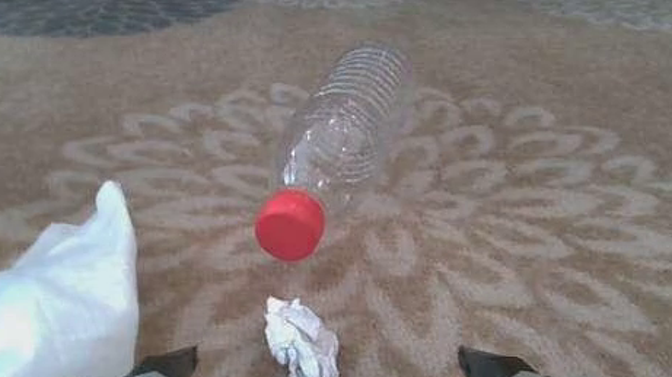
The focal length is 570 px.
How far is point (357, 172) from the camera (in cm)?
31.0
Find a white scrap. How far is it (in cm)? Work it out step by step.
Position in the image: (302, 348)
Opposite edges: (271, 352), (337, 352)
Size in the image = 337 - 271 = 66 px
Actual size: about 2.7 cm
Distance from the camera = focal length * actual size / size in the image = 570 * 2.7 / 66 = 23.3 cm
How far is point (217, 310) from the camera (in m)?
0.265
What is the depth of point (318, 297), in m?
0.275
